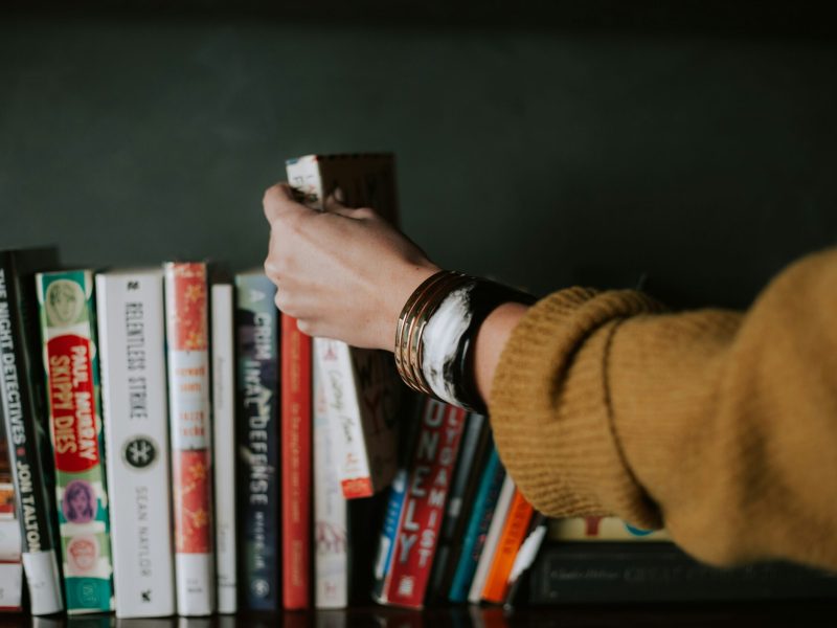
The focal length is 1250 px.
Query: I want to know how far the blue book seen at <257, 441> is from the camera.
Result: about 817 millimetres
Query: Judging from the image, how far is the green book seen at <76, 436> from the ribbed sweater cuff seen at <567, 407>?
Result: about 369 millimetres
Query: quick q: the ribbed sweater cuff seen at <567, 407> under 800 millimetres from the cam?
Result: yes
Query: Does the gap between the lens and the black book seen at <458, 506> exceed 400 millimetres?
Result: yes
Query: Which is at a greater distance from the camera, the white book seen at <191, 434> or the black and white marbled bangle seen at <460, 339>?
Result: the white book
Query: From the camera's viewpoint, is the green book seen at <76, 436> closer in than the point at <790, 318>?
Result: no
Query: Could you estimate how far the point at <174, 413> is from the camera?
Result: about 799 millimetres
